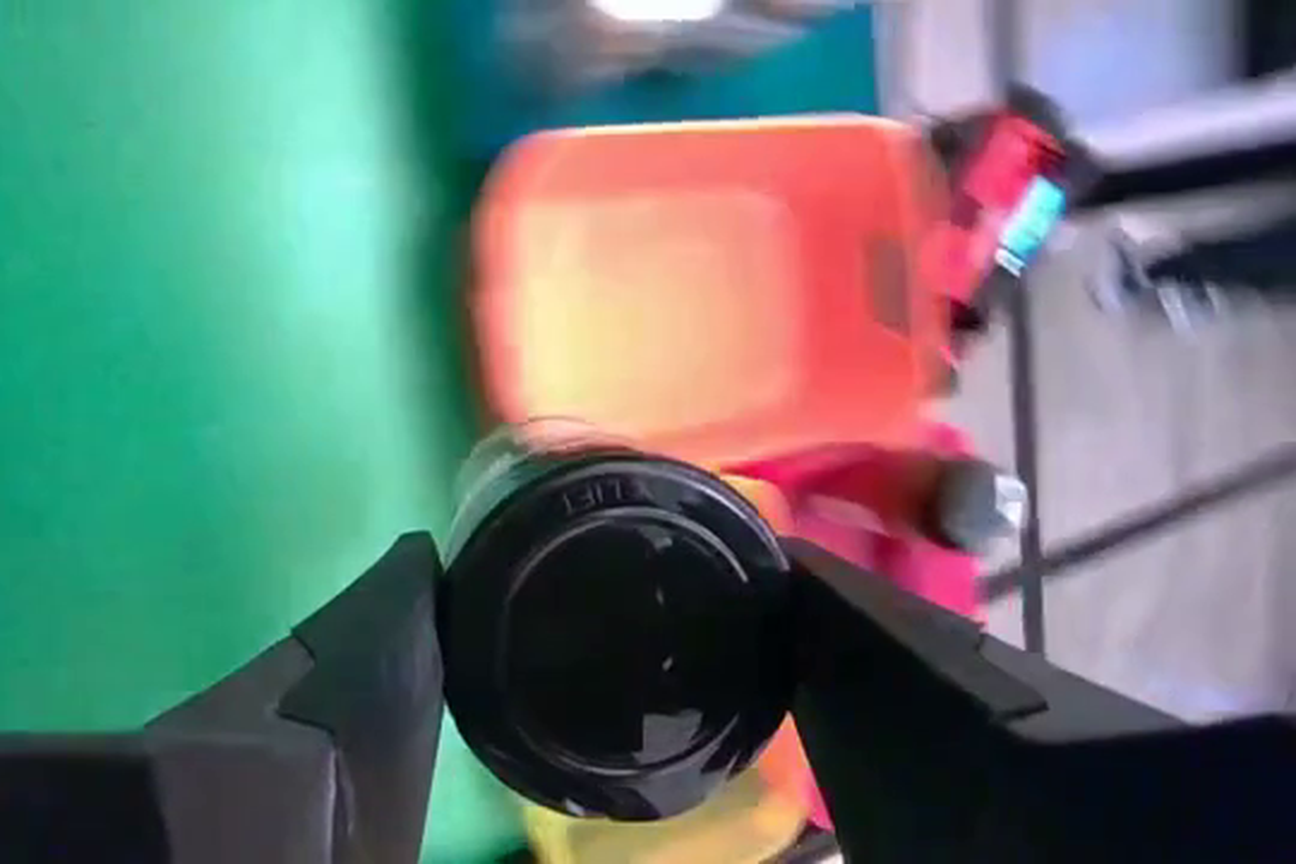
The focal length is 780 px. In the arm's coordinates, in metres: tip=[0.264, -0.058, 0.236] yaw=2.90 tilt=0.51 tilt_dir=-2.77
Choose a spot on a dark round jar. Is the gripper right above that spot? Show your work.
Dark round jar: pixel (618, 646)
Going straight down, the gripper lands at: (616, 568)
Offset right in the picture: about -0.009 m
Offset up in the picture: about -0.005 m
Picture right, in the arm's axes = (cos(yaw), sin(yaw)) = (cos(2.90), sin(2.90)) = (-0.971, 0.239)
Picture up, in the arm's axes = (-sin(yaw), cos(yaw)) = (-0.239, -0.971)
Move = offset right * picture right + offset up * picture up = -0.009 * (-0.971, 0.239) + (-0.005) * (-0.239, -0.971) = (0.010, 0.003) m
New position = tip + move = (0.264, -0.058) + (0.010, 0.003) = (0.274, -0.055) m
Length of the move = sqrt(0.010^2 + 0.003^2) = 0.010 m
Lined up (within 0.02 m)? 0.010 < 0.02, so yes
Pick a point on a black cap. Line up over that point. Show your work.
Black cap: pixel (478, 649)
Going straight down, the gripper lands at: (616, 568)
Offset right in the picture: about -0.023 m
Offset up in the picture: about -0.006 m
Picture right, in the arm's axes = (cos(yaw), sin(yaw)) = (cos(2.90), sin(2.90)) = (-0.971, 0.239)
Picture up, in the arm's axes = (-sin(yaw), cos(yaw)) = (-0.239, -0.971)
Move = offset right * picture right + offset up * picture up = -0.023 * (-0.971, 0.239) + (-0.006) * (-0.239, -0.971) = (0.024, 0.000) m
New position = tip + move = (0.264, -0.058) + (0.024, 0.000) = (0.288, -0.058) m
Length of the move = sqrt(0.024^2 + 0.000^2) = 0.024 m
Lined up to begin with (within 0.02 m)? 0.024 >= 0.02, so no
